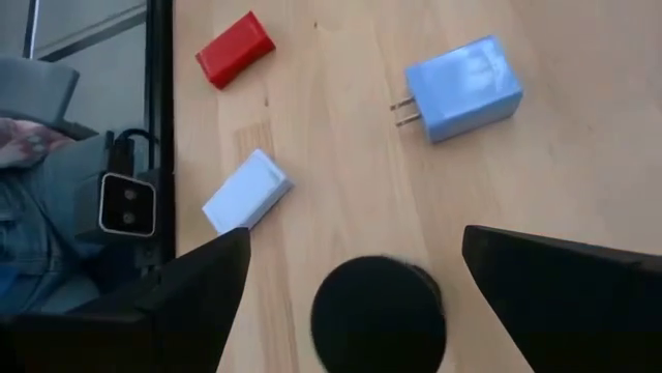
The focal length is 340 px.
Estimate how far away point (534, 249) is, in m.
0.078
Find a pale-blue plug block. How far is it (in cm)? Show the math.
Location: (465, 88)
Edge pixels: (418, 107), (512, 71)
Size in the image = sqrt((512 - 418)^2 + (107 - 71)^2) = 101 px
Physical size ≈ 5.6 cm
Distance = focal length * physical size / size in the image = 340 * 5.6 / 101 = 18.9 cm
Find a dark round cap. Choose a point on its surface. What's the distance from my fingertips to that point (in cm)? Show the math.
Where the fingertips would meet: at (362, 243), depth ≈ 10.9 cm
Dark round cap: at (378, 322), depth ≈ 11.3 cm
Forward = object depth - fingertip depth = 11.3 - 10.9 = 0.4 cm
Right of the fingertips ≈ 0.6 cm
Down from the fingertips ≈ 2.7 cm
Distance = sqrt(forward^2 + right^2 + down^2) = sqrt(0.4^2 + 0.6^2 + 2.7^2) = 2.8 cm
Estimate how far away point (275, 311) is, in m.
0.227
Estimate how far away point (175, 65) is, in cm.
31.6
